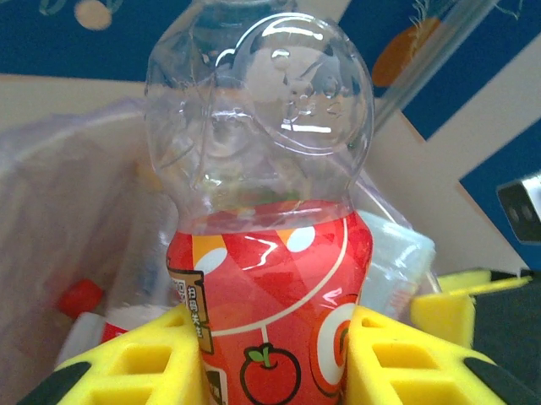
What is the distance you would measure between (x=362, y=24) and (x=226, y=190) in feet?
1.915

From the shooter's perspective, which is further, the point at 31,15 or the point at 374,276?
the point at 31,15

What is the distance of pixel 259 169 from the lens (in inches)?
3.08

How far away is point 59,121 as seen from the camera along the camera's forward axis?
0.570 ft

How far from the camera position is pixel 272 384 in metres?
0.070

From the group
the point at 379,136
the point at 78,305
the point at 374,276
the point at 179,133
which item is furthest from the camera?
the point at 379,136

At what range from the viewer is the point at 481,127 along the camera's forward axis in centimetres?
64.5

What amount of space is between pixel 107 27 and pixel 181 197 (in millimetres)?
411

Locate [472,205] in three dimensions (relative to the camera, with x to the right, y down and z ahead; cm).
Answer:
(41.0, 0.7, 66.9)

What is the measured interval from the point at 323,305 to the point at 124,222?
204 mm

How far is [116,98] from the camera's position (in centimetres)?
47.5

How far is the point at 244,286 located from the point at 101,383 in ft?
0.101

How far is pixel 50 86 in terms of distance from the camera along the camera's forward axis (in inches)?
16.56

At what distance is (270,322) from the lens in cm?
7.0

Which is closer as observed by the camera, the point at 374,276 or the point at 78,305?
the point at 374,276

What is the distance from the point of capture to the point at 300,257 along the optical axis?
73 mm

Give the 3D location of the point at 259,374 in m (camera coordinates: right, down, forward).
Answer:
(-0.002, 0.037, 0.070)

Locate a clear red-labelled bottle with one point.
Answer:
(270,278)
